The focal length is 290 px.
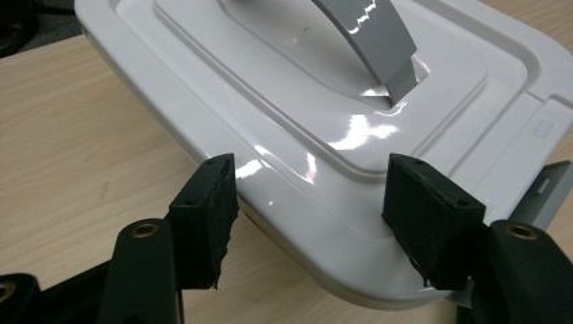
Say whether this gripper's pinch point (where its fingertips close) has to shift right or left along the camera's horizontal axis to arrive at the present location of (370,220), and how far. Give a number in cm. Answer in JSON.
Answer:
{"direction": "right", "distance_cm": 2.4}

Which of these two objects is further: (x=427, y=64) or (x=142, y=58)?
(x=427, y=64)

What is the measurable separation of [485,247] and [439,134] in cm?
10.4

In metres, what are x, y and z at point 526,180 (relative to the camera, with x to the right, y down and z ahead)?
(0.105, 0.008, 0.128)

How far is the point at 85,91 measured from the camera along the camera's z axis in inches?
11.92

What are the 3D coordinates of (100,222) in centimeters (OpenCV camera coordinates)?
(-15.1, 4.8, 23.6)

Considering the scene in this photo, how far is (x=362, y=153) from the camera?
14.7 centimetres

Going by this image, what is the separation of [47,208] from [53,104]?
0.382 feet

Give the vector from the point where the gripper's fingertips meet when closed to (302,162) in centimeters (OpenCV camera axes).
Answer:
(-0.2, -0.7, 3.1)

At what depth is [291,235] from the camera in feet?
0.331

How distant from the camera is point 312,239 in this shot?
0.329ft

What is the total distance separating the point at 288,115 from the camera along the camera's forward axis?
0.162 metres

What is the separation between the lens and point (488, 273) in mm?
67

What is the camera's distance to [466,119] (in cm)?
16.5

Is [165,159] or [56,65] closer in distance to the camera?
[165,159]

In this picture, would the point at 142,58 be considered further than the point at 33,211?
No

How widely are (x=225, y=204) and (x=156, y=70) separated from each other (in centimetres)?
11.3

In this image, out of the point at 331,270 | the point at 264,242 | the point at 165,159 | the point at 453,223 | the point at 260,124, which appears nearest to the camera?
the point at 453,223

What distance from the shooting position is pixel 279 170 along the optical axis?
0.128 m

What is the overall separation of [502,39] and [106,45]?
10.02 inches

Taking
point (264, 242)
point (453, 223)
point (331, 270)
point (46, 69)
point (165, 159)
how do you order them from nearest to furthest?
1. point (453, 223)
2. point (331, 270)
3. point (264, 242)
4. point (165, 159)
5. point (46, 69)

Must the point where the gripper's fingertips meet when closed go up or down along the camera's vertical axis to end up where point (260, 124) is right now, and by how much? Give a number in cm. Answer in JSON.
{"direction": "up", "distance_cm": 2.8}

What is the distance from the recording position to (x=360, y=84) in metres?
0.175

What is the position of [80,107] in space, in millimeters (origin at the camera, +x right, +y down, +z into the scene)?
(-207, -56, 293)

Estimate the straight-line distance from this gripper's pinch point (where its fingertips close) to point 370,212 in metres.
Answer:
0.030

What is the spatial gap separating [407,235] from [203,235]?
0.061 metres

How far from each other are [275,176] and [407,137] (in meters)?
0.081
